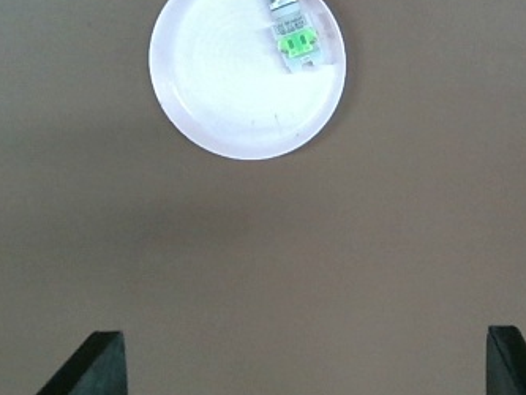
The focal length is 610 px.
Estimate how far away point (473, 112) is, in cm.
59.6
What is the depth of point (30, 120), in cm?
60.7
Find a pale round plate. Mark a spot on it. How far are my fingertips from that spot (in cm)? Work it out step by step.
Where the fingertips would meet: at (310, 341), depth ≈ 16.4 cm
Pale round plate: at (226, 90), depth ≈ 59.6 cm
Forward = object depth − fingertip depth = 59.6 − 16.4 = 43.2 cm
Right of the fingertips ≈ -10.9 cm
Down from the fingertips ≈ -8.0 cm
Distance = √(forward² + right² + down²) = √(43.2² + (-10.9)² + (-8.0)²) = 45.3 cm
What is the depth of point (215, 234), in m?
0.62
